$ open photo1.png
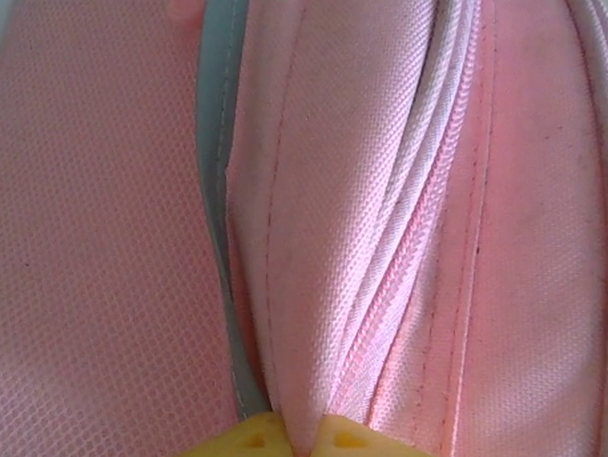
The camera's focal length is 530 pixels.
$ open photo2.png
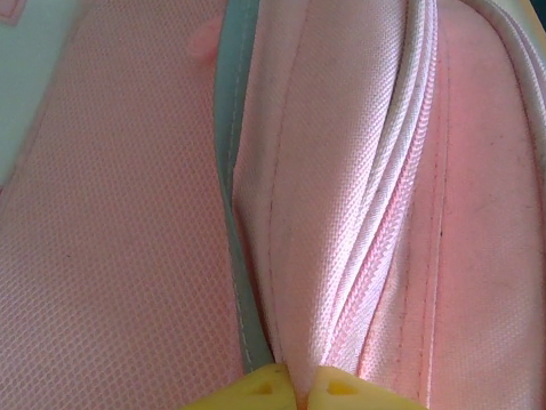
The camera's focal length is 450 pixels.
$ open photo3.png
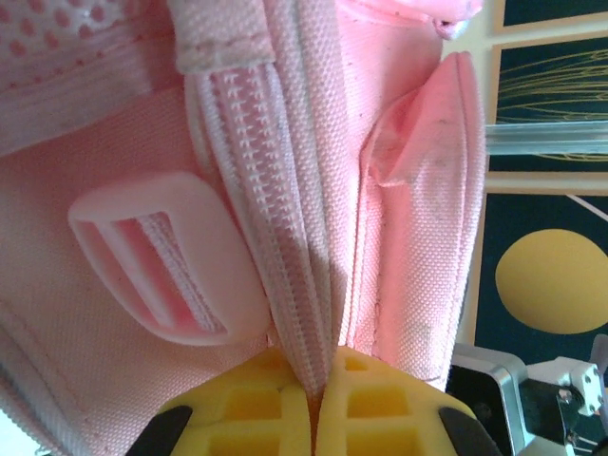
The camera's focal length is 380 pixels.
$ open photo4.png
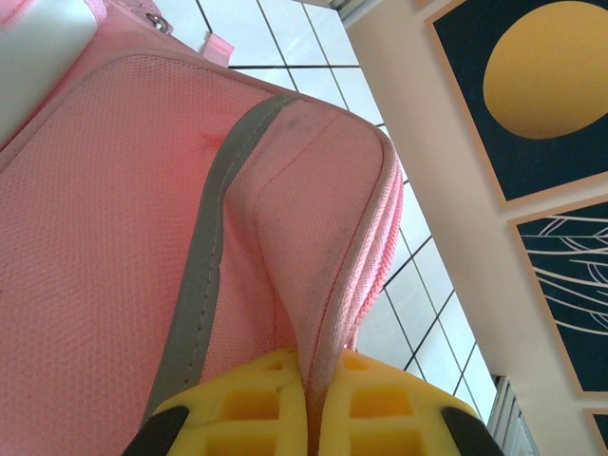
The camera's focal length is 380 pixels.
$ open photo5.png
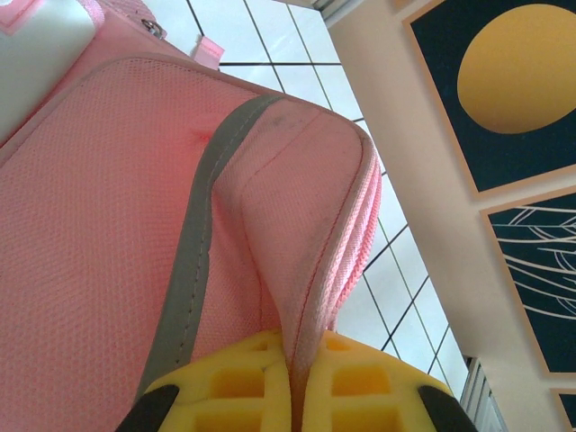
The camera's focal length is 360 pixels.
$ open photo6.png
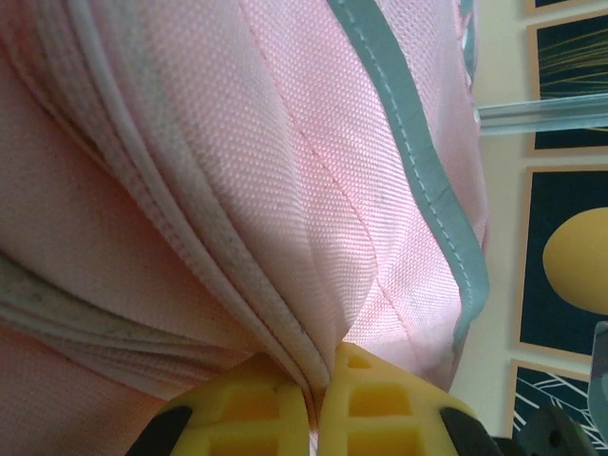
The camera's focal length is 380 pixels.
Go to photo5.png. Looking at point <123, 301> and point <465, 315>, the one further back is point <465, 315>.
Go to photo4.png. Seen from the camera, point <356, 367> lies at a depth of 7.8 cm.
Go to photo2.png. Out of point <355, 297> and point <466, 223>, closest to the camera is point <355, 297>.
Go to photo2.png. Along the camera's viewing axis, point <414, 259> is 12.9 cm out.
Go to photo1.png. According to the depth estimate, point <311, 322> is 9.5 cm from the camera.
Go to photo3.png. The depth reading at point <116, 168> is 7.2 cm.
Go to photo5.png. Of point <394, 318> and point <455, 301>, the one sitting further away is point <455, 301>.
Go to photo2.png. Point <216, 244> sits 15.2 cm from the camera.
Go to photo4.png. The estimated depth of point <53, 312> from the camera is 12.3 cm.
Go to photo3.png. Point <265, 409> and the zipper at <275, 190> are 4.0 cm apart.
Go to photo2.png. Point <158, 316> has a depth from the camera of 14.6 cm.
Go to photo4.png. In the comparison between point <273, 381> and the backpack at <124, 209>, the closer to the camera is point <273, 381>.
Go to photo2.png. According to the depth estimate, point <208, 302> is 14.6 cm from the camera.
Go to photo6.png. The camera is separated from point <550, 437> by 15.1 cm.
